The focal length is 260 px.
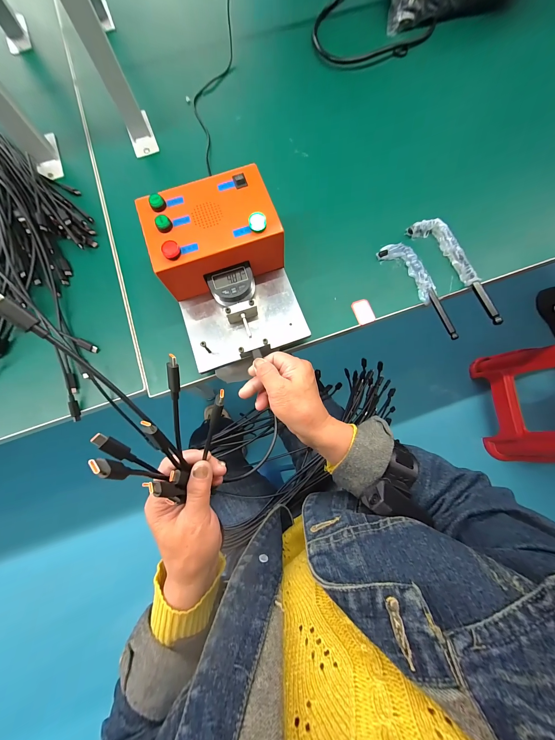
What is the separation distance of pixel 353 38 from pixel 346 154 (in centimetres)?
18.9

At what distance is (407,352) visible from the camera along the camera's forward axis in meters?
1.45

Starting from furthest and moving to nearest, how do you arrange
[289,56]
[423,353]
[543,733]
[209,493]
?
[423,353]
[289,56]
[209,493]
[543,733]

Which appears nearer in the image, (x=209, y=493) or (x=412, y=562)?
(x=412, y=562)

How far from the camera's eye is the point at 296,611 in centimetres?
19.6

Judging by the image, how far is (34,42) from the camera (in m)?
0.54

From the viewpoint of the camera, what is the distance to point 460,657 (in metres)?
0.13

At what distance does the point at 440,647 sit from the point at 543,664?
0.143 ft

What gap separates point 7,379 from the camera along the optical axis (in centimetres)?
36.6

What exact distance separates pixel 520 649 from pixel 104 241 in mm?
580

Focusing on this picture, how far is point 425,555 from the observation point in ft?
0.60

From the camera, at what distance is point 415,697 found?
0.454ft

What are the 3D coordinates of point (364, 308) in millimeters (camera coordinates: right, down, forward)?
(120, -85, 359)

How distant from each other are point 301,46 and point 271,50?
5.9 centimetres

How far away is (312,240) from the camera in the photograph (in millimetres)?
640

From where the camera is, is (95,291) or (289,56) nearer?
(95,291)

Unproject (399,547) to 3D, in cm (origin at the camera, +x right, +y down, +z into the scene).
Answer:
(9.1, 13.2, 19.4)

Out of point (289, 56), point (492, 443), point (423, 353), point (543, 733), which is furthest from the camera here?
point (423, 353)

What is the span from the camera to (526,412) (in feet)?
3.74

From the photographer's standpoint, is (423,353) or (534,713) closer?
(534,713)

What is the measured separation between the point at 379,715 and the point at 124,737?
0.23 meters

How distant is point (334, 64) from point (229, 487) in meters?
0.85

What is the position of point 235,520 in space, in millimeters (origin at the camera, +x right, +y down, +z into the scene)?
(-77, 273, 472)
